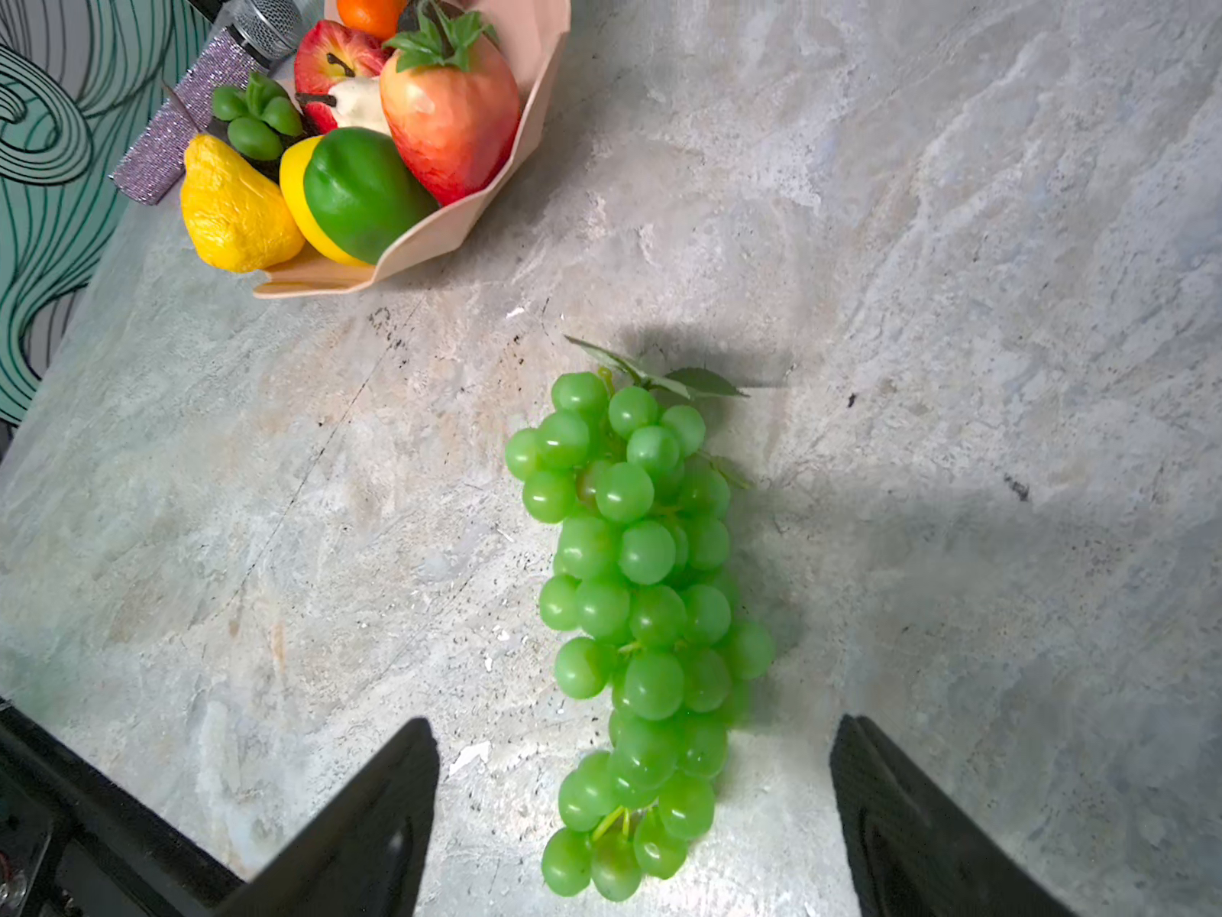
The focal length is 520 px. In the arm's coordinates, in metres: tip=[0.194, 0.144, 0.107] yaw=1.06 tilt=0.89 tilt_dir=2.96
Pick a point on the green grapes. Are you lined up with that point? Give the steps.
Green grapes: at (641, 604)
Spot straight below the gripper: (714, 710)
Gap right in the image ~ -0.017 m
Gap up in the image ~ 0.027 m
Image right, in the arm's axes = (cos(yaw), sin(yaw)) = (cos(1.06), sin(1.06)) = (0.489, 0.872)
Image up, in the arm's axes = (-sin(yaw), cos(yaw)) = (-0.872, 0.489)
Move = gap right * image right + gap up * image up = -0.017 * (0.489, 0.872) + 0.027 * (-0.872, 0.489) = (-0.032, -0.002) m
Goal = tip + move = (0.194, 0.144) + (-0.032, -0.002) = (0.162, 0.142) m
Length of the move = sqrt((-0.032)**2 + (-0.002)**2) = 0.032 m
Lined up (within 0.02 m)? 0.032 >= 0.02, so no
